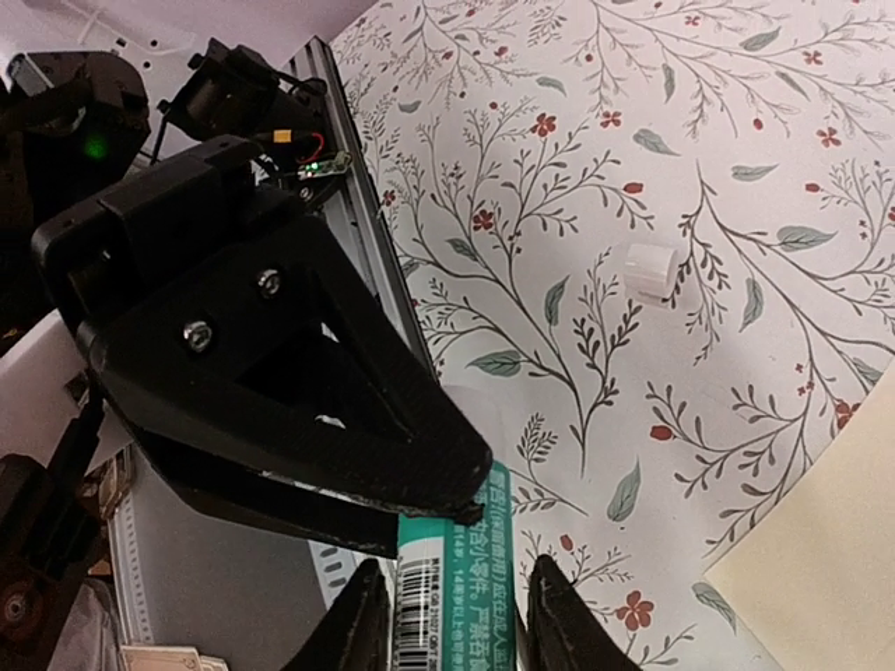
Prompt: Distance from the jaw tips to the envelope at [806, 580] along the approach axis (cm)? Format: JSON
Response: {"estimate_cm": 2.4}

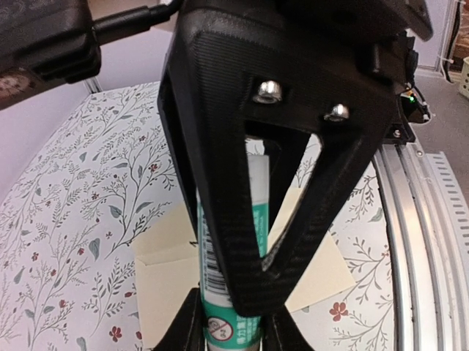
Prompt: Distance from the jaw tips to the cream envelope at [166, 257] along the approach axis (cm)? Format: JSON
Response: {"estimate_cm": 13.4}

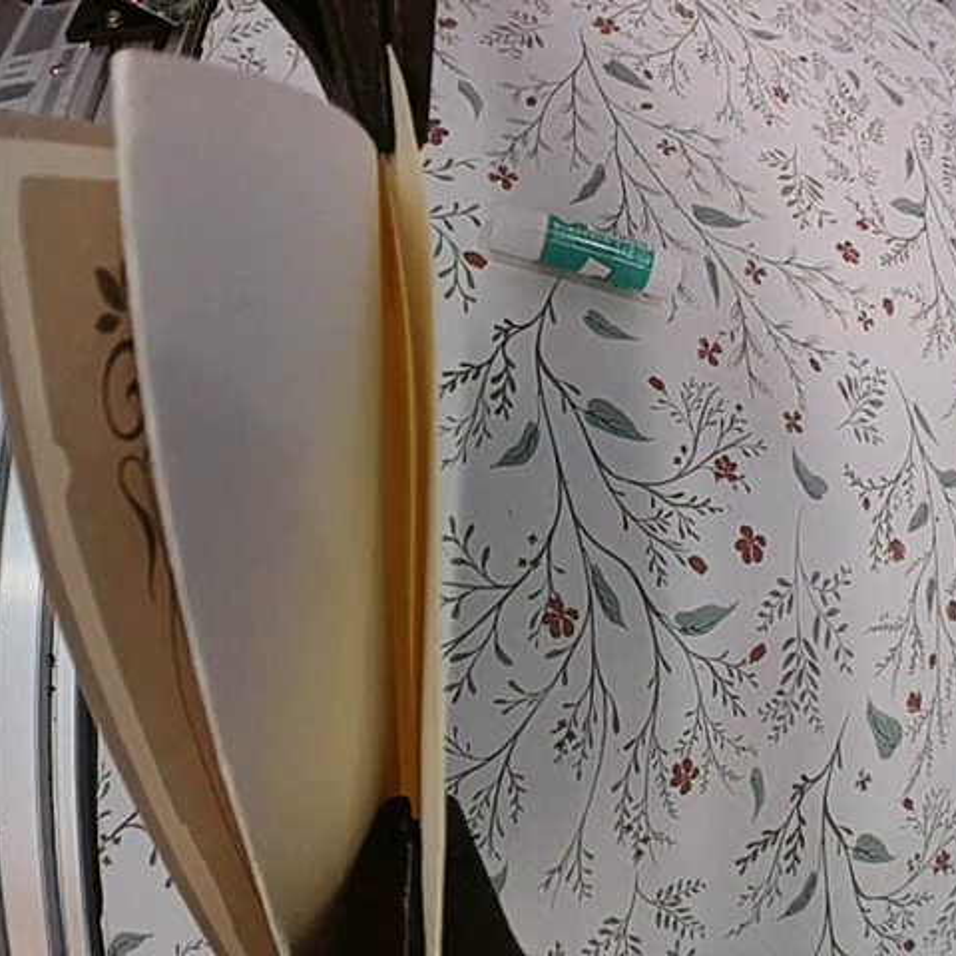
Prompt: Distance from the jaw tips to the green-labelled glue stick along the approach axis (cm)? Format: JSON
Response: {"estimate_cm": 23.9}

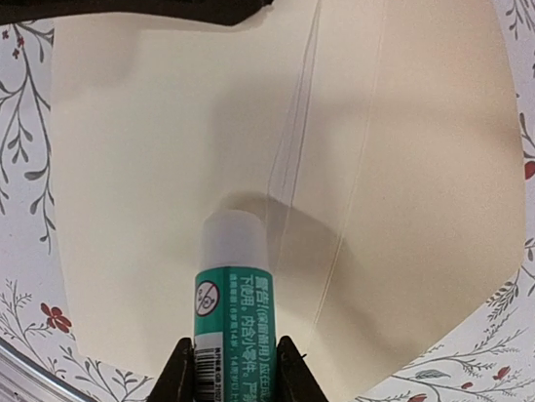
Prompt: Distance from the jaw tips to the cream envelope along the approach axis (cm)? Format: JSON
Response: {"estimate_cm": 4.0}

